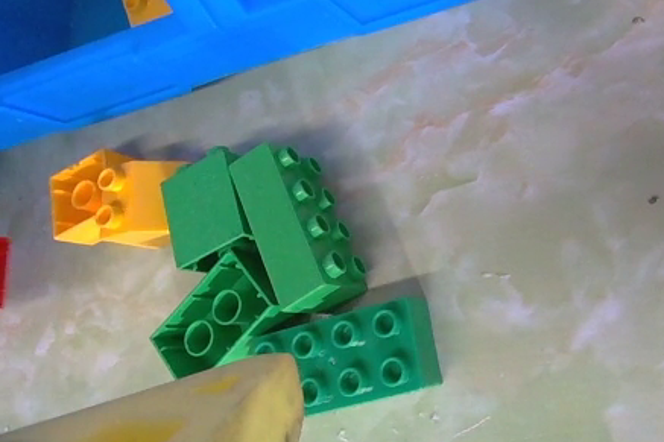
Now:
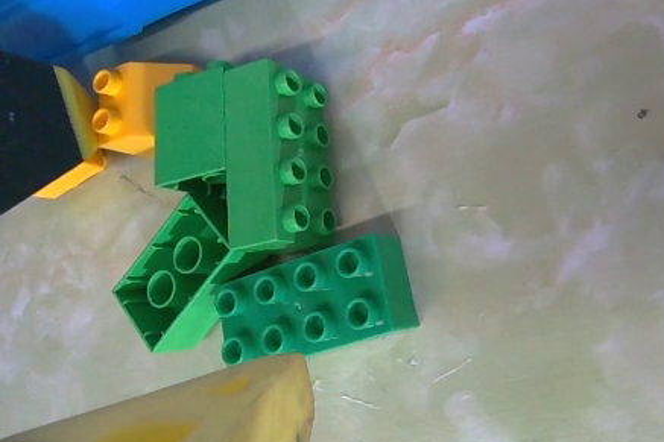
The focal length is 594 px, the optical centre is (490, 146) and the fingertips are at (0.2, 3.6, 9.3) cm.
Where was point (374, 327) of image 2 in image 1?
[404, 384]
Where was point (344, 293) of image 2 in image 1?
[378, 351]
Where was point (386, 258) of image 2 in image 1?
[416, 320]
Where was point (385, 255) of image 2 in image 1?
[415, 317]
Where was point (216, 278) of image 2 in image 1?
[254, 331]
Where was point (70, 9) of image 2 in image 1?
[130, 72]
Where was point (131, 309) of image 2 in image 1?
[168, 355]
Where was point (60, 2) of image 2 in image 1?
[123, 66]
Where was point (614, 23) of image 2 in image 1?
[630, 116]
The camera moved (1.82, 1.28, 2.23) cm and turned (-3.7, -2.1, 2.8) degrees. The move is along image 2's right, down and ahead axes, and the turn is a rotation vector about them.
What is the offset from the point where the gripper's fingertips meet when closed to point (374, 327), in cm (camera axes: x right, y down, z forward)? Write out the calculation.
Same point in image 1: (404, 384)
Lens distortion: small
Without the rotation = (404, 384) rotated by (3.7, 2.1, -2.8) degrees = (438, 343)
Disparity in x = 438 − 374 = 64 px
Pixels from centre = 438 − 490 = -52 px
Depth = (focal length × move right − pixels from centre × move ahead) / disparity = (594 × 1.82 − (-52) × 2.23) / 64 = (1081.08 − (-115.96)) / 64 = 1197.04 / 64 = 18.7 cm
Right of the camera = (x − centre x) × depth / focal length = (374 − 490) × 18.7 / 594 = -3.7 cm
Down from the camera = (y − centre y) × depth / focal length = (327 − 146) × 18.7 / 594 = 5.7 cm
Offset = (right, down, depth) − fingertips = (-3.7, 5.7, 18.7) − (0.2, 3.6, 9.3) = (-3.9, 2.1, 9.4) cm
Is that point where the fingertips would close? no
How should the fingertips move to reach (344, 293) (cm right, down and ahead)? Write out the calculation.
Same point in image 1: (378, 351)
Lens distortion: small
Without the rotation = (378, 351) rotated by (3.7, 2.1, -2.8) degrees = (411, 312)
Disparity in x = 411 − 344 = 67 px
Pixels from centre = 411 − 490 = -79 px
Depth = (focal length × move right − pixels from centre × move ahead) / disparity = (594 × 1.82 − (-79) × 2.23) / 67 = (1081.08 − (-176.17)) / 67 = 1257.25 / 67 = 18.8 cm
Right of the camera = (x − centre x) × depth / focal length = (344 − 490) × 18.8 / 594 = -4.6 cm
Down from the camera = (y − centre y) × depth / focal length = (293 − 146) × 18.8 / 594 = 4.7 cm
Offset = (right, down, depth) − fingertips = (-4.6, 4.7, 18.8) − (0.2, 3.6, 9.3) = (-4.8, 1.1, 9.5) cm
Is that point where the fingertips would close? no
